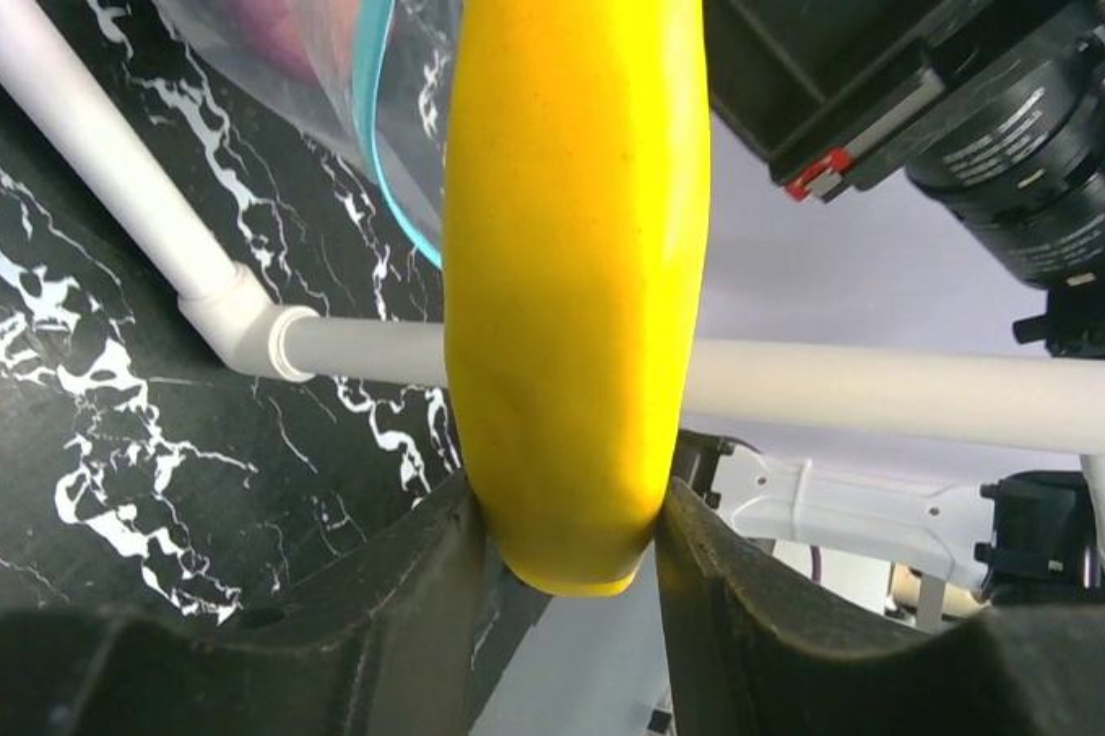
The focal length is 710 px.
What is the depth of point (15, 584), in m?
0.262
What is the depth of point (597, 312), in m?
0.090
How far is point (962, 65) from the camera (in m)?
0.183
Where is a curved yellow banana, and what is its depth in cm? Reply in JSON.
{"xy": [579, 129], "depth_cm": 8.1}
